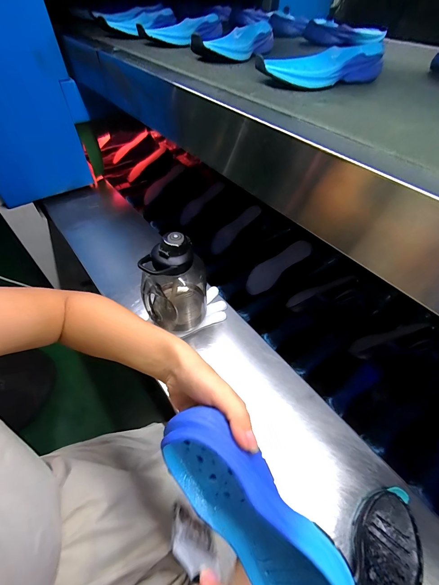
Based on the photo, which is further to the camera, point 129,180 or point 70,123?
point 129,180

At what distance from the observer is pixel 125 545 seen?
11.98 inches

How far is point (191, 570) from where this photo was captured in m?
0.188

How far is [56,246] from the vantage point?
87.7 cm

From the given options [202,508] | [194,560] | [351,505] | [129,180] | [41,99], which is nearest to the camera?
[194,560]

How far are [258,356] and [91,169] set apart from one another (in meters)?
0.856

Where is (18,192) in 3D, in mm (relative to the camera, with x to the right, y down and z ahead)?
(-845, -421, 1113)

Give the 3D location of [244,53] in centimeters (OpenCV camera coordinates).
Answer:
(5.0, -48.8, 54.0)

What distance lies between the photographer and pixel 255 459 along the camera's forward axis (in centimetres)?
21.4

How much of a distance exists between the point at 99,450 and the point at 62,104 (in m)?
0.847

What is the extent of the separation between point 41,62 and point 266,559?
0.949m

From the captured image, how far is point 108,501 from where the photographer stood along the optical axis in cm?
32.3

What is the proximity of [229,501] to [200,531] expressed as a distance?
0.032 metres

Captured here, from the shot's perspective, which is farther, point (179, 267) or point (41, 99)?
point (41, 99)

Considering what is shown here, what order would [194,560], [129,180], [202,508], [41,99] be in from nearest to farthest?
[194,560], [202,508], [41,99], [129,180]

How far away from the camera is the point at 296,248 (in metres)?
0.710

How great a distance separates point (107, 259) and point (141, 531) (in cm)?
62.1

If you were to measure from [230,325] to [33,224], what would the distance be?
68.6 centimetres

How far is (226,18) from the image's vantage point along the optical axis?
833mm

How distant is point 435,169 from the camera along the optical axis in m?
0.306

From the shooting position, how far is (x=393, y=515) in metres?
0.391

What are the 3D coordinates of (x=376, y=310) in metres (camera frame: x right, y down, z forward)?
(0.411, 0.048, 0.692)

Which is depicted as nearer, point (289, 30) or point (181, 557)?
point (181, 557)
